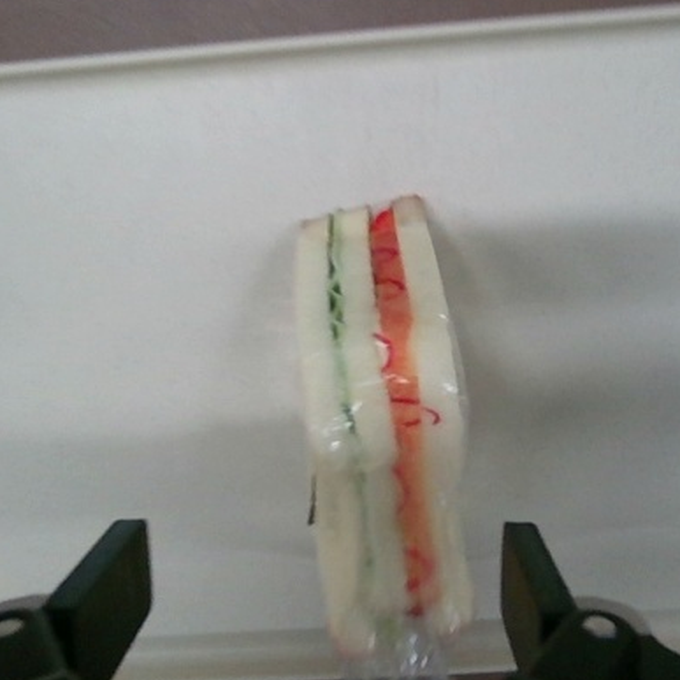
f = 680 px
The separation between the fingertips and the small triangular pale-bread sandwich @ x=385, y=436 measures 3.3 centimeters.
